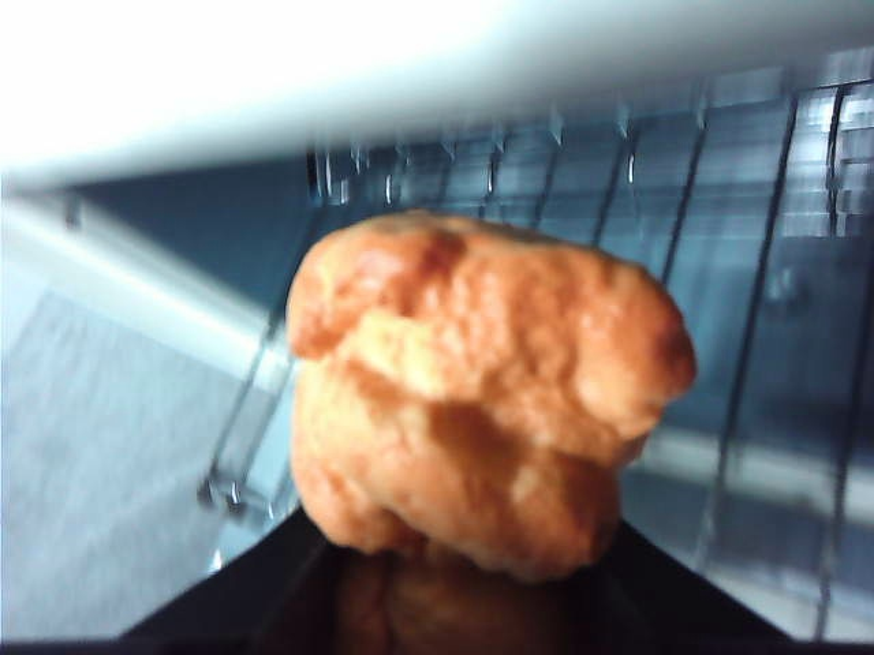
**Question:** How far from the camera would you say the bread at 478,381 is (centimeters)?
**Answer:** Somewhere near 7.0 centimeters.

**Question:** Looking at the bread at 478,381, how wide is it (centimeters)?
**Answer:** The bread at 478,381: about 4.6 centimeters.

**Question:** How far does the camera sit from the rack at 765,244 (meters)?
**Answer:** It's roughly 0.204 meters from the lens.

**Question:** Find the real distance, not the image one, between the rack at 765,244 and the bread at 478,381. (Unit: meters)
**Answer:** About 0.171 meters, straight-line.

